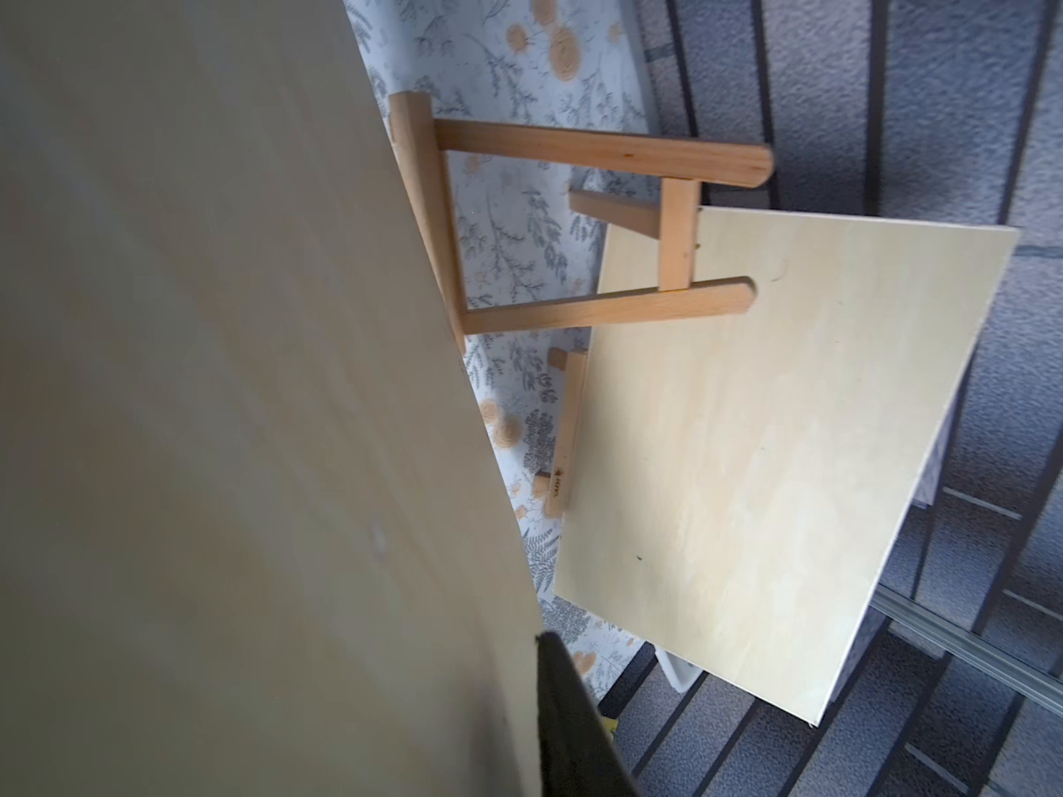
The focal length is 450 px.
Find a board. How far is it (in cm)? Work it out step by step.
Pixel: (758, 424)
Opposite edges: (657, 644), (833, 216)
Size in the image = √((833 - 657)² + (644 - 216)²) = 463 px
Physical size ≈ 43.9 cm
Distance = focal length × physical size / size in the image = 450 × 43.9 / 463 = 42.7 cm
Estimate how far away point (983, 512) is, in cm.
58.2
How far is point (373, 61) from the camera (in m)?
0.347
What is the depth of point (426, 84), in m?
0.372
